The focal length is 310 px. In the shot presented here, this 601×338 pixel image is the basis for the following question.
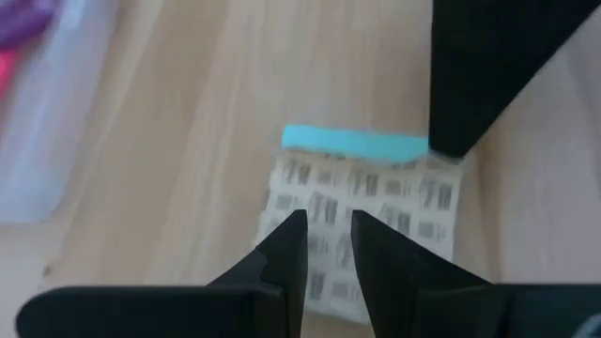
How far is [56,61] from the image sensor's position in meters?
0.141

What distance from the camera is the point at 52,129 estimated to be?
14.1cm

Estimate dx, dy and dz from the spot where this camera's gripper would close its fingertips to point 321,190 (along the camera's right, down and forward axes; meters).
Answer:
(-0.003, -0.012, 0.015)

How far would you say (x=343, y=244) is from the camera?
11.4 cm

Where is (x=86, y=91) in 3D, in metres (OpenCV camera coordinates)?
(-0.120, -0.045, 0.168)

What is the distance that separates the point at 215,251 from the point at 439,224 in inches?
3.69

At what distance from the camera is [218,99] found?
16.5cm

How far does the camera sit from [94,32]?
0.171 m

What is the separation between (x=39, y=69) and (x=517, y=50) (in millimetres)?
189

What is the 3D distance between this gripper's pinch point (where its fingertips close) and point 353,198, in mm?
18

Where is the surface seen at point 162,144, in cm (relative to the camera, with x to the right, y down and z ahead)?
(-7.2, -1.5, 15.7)

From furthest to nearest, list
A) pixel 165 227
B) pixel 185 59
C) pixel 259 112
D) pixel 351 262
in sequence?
pixel 185 59 → pixel 259 112 → pixel 165 227 → pixel 351 262

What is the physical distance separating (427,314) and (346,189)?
0.233 feet

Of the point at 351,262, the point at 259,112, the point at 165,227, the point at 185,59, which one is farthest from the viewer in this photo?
the point at 185,59

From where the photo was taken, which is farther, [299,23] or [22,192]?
[299,23]

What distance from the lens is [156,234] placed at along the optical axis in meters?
0.138

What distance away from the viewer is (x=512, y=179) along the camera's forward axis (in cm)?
13.0

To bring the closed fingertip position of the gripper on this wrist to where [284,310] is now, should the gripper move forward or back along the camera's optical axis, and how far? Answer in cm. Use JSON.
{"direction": "back", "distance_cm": 5.1}

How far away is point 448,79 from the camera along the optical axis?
0.089 m

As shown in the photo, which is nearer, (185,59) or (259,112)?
(259,112)

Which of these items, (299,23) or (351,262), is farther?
(299,23)

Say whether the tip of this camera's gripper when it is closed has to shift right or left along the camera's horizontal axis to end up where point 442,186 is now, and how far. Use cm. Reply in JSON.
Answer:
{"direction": "right", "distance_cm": 4.9}

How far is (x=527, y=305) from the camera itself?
0.117 ft

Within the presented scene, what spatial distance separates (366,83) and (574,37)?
11.0cm

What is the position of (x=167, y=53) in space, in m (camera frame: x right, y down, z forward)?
(-0.082, -0.072, 0.183)

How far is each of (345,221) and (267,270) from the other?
0.059 meters

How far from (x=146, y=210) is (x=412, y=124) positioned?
0.133 meters
